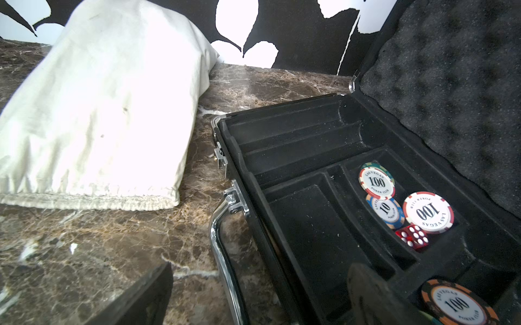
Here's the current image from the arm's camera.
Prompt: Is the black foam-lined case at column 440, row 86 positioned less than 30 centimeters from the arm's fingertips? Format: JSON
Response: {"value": true}

